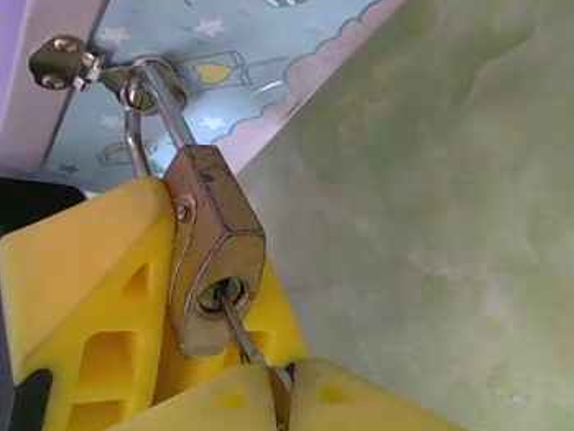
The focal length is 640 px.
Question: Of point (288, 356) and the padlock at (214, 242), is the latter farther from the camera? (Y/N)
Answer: N.

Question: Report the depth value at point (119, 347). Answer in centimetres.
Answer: 11.5 cm.

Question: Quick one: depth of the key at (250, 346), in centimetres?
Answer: 10.9 cm.

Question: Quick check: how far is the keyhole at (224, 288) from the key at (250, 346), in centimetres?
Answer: 1.1 cm.

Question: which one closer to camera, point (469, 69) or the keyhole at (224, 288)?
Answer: The keyhole at (224, 288).

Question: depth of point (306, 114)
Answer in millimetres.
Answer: 234 mm.

